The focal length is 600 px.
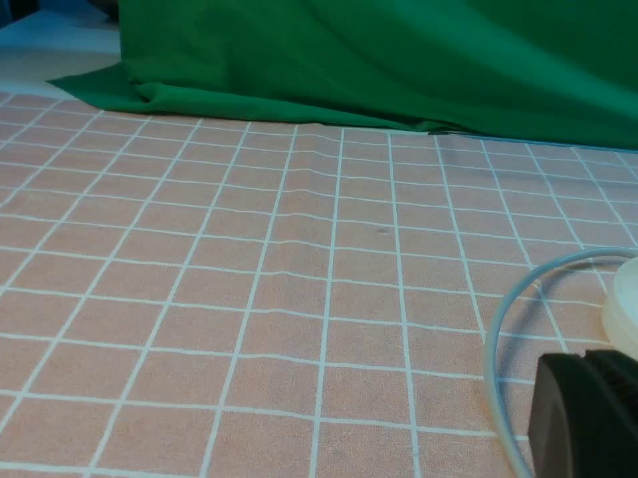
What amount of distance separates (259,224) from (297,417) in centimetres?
18.7

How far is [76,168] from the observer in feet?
1.676

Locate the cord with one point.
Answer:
(499, 319)

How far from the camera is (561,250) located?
45.2 cm

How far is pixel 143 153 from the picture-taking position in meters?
0.541

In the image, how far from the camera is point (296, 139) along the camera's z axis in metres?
0.594

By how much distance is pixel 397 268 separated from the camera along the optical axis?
1.367ft

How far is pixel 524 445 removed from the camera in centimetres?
29.3

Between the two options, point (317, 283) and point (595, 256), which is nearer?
point (317, 283)

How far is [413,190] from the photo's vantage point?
51.8 cm

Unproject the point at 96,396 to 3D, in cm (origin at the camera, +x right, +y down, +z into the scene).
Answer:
(-11.0, 7.8, 30.5)

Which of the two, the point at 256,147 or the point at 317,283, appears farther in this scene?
the point at 256,147

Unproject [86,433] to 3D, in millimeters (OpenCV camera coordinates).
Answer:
(-108, 90, 286)

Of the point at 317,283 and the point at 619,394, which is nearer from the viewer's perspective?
the point at 619,394

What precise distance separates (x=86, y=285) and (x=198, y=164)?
0.598 ft

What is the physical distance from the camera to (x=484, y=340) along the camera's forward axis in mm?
348

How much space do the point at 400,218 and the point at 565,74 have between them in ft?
0.869

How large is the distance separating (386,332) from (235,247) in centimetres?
12.9
